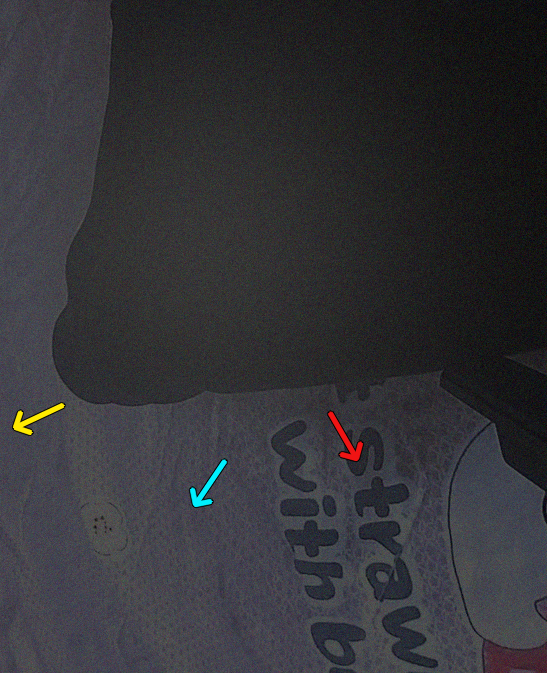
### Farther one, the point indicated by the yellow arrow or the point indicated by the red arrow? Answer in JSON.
{"result": "point indicated by the yellow arrow"}

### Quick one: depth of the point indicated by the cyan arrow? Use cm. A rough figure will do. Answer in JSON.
{"result_cm": 23}

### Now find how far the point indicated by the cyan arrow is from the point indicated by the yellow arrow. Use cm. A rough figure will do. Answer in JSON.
{"result_cm": 18}

